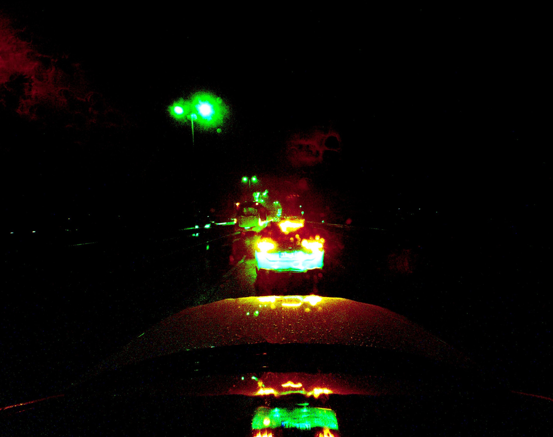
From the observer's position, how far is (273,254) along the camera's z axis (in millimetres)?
4795

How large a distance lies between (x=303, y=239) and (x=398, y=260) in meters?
4.33

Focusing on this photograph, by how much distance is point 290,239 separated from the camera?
480cm

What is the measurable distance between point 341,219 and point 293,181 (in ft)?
106

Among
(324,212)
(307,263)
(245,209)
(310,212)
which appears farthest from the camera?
(310,212)

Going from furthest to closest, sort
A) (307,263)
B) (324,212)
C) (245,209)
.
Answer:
1. (324,212)
2. (245,209)
3. (307,263)

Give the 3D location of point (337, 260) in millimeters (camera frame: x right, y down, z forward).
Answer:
(1996, 1491, 7254)

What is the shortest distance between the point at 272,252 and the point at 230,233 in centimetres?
1794

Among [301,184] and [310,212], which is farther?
[310,212]

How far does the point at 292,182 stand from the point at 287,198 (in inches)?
15.7

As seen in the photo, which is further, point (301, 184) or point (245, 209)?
point (245, 209)

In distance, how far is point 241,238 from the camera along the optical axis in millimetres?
18873

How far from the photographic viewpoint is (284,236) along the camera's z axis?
4.87 metres

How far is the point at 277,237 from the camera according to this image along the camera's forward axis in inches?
191

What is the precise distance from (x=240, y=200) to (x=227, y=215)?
52118 millimetres

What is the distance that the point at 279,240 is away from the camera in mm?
4811

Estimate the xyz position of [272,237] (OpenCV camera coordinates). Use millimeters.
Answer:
(-189, 474, 4853)

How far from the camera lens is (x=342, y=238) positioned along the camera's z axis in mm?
14306

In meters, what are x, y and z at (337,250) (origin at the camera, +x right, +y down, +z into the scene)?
(2.68, 1.51, 9.63)

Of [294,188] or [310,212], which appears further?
[310,212]

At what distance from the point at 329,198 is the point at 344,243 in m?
27.0

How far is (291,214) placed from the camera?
488cm

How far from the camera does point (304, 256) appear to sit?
4.76 metres
